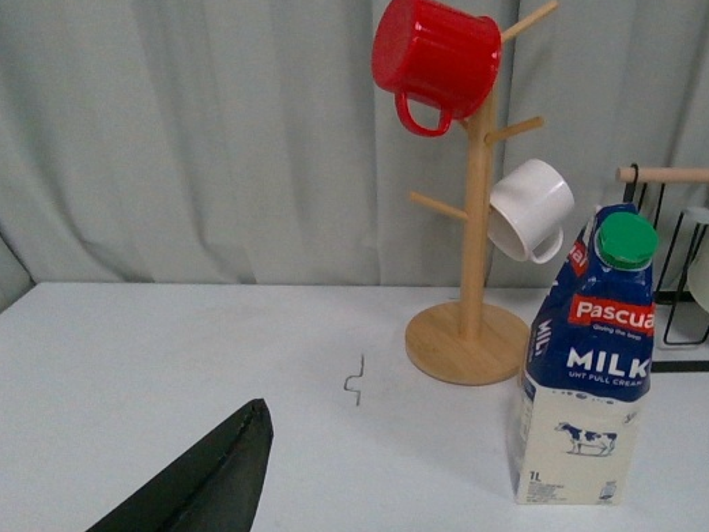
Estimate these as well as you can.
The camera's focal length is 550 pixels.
1. Camera view: the white mug at 531,210 left or right of the gripper?
right
2. Distance the end effector must still advance to draw even with the wooden mug tree? Give it in cm. Digits only.
36
3. I need the approach-axis distance from the fingertips to the red mug at 436,56. Give it in cm. Digits only.
31
4. How far should the end effector advance along its axis to be level with the white mug at 531,210? Give it in cm. Digits only.
36
